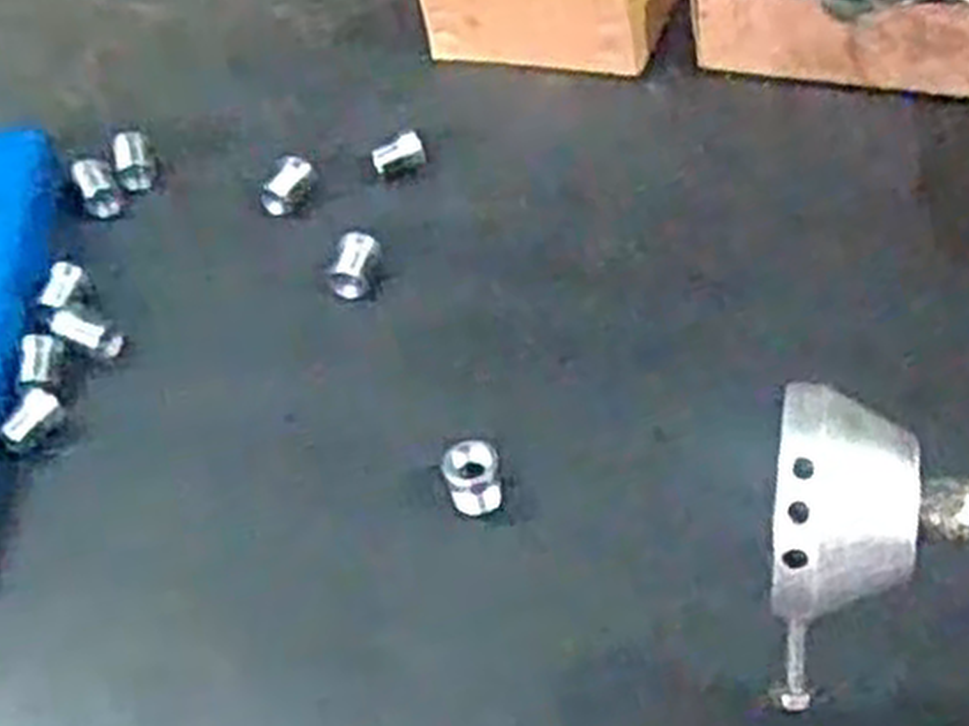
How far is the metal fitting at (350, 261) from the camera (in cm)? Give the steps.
Opposite edges: (361, 231), (345, 300)
Actual size ≈ 3.2 cm
Size in the image = sqrt((361 - 345)^2 + (300 - 231)^2) = 71 px
Focal length ≈ 1330 px
Distance from the camera = focal length * actual size / size in the image = 1330 * 3.2 / 71 = 59.9 cm
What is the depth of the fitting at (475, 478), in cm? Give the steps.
Opposite edges: (471, 439), (471, 517)
Actual size ≈ 3.0 cm
Size in the image = 517 - 439 = 78 px
Distance from the camera = focal length * actual size / size in the image = 1330 * 3.0 / 78 = 51.2 cm
